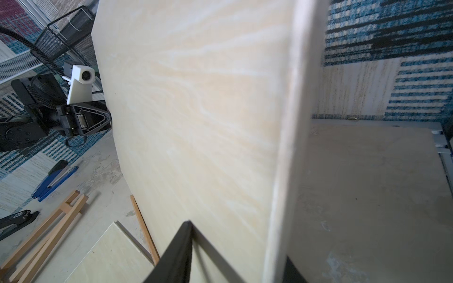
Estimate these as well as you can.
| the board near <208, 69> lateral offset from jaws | left by 0.006 meters |
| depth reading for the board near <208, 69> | 0.054 meters |
